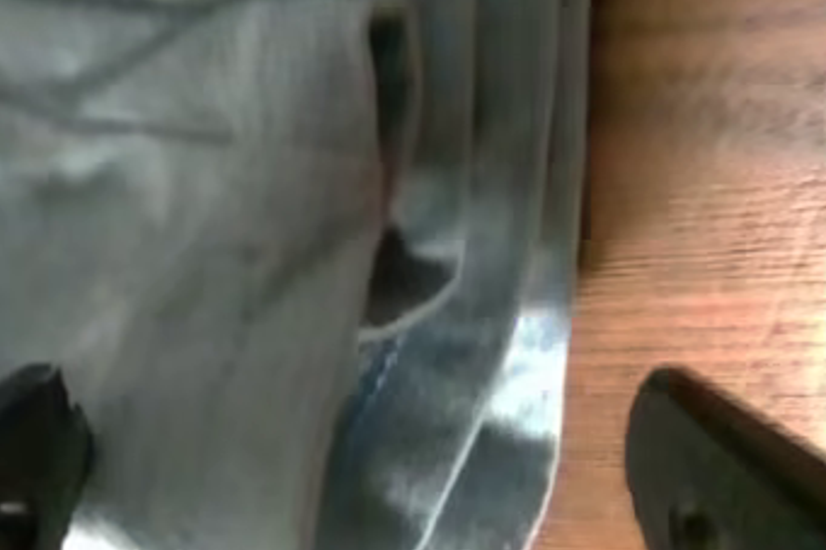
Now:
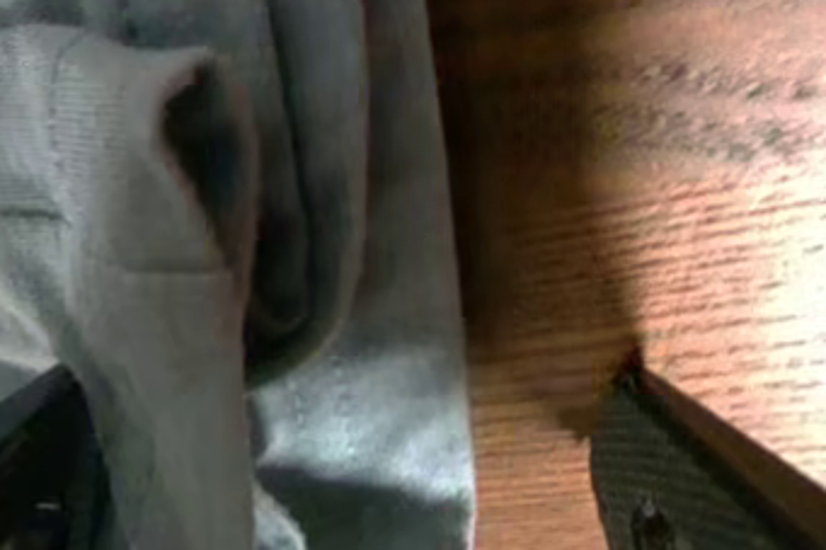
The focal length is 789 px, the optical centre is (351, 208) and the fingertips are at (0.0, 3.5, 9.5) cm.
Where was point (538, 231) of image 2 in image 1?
[675, 201]
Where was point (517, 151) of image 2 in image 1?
[667, 132]
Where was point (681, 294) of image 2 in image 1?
[795, 269]
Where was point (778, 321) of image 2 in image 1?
out of view
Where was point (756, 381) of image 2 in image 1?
out of view
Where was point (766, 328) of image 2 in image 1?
out of view
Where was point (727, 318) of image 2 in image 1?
out of view
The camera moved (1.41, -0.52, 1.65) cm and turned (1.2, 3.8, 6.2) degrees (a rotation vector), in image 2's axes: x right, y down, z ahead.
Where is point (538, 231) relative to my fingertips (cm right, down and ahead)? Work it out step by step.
In image 1: (675, 201)
Lens distortion: small
Corrected for the turn = (675, 201) rotated by (-1.2, -3.8, -6.2) degrees = (614, 186)
Shift in x = 614 - 538 = 76 px
Pixels from centre = 614 - 351 = 263 px
Depth = (focal length * move right - pixels from centre * move ahead) / shift = (789 * 1.41 - 263 * 1.65) / 76 = (1112.49 - 433.95) / 76 = 678.54 / 76 = 8.9 cm
Right of the camera = (x - centre x) * depth / focal length = (538 - 351) * 8.9 / 789 = 2.1 cm
Down from the camera = (y - centre y) * depth / focal length = (231 - 208) * 8.9 / 789 = 0.3 cm
Offset = (right, down, depth) - fingertips = (2.1, 0.3, 8.9) - (0.0, 3.5, 9.5) = (2.1, -3.2, -0.6) cm
Between the fingers? no
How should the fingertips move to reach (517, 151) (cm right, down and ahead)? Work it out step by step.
In image 1: (667, 132)
Lens distortion: small
Corrected for the turn = (667, 132) rotated by (-1.2, -3.8, -6.2) degrees = (598, 120)
Shift in x = 598 - 517 = 81 px
Pixels from centre = 598 - 351 = 247 px
Depth = (focal length * move right - pixels from centre * move ahead) / shift = (789 * 1.41 - 247 * 1.65) / 81 = (1112.49 - 407.55) / 81 = 704.94 / 81 = 8.7 cm
Right of the camera = (x - centre x) * depth / focal length = (517 - 351) * 8.7 / 789 = 1.8 cm
Down from the camera = (y - centre y) * depth / focal length = (151 - 208) * 8.7 / 789 = -0.6 cm
Offset = (right, down, depth) - fingertips = (1.8, -0.6, 8.7) - (0.0, 3.5, 9.5) = (1.8, -4.1, -0.8) cm
Between the fingers? no
